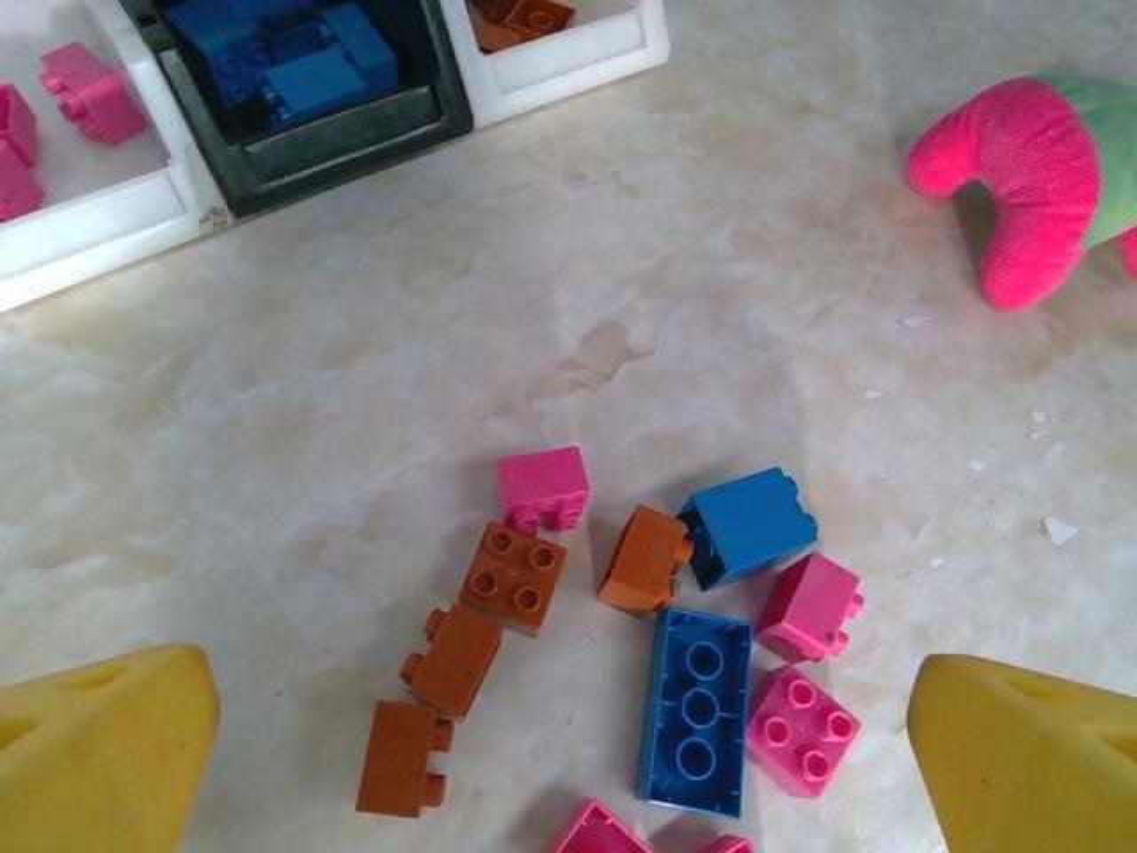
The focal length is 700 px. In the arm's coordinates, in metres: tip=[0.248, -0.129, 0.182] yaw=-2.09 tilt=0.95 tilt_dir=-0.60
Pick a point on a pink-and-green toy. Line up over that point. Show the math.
Pink-and-green toy: at (1031, 180)
Spot straight below the gripper: (502, 760)
Error right in the picture ≈ 0.230 m
Error up in the picture ≈ 0.244 m
Picture right, in the arm's axes = (cos(yaw), sin(yaw)) = (cos(-2.09), sin(-2.09)) = (-0.496, -0.868)
Picture up, in the arm's axes = (-sin(yaw), cos(yaw)) = (0.868, -0.496)
Move = error right × picture right + error up × picture up = 0.230 × (-0.496, -0.868) + 0.244 × (0.868, -0.496) = (0.098, -0.321) m
Goal = tip + move = (0.248, -0.129) + (0.098, -0.321) = (0.346, -0.450) m
Length of the move = √(0.098² + (-0.321)²) = 0.336 m
Lined up to begin with (within 0.02 m)? 0.336 ≥ 0.02, so no
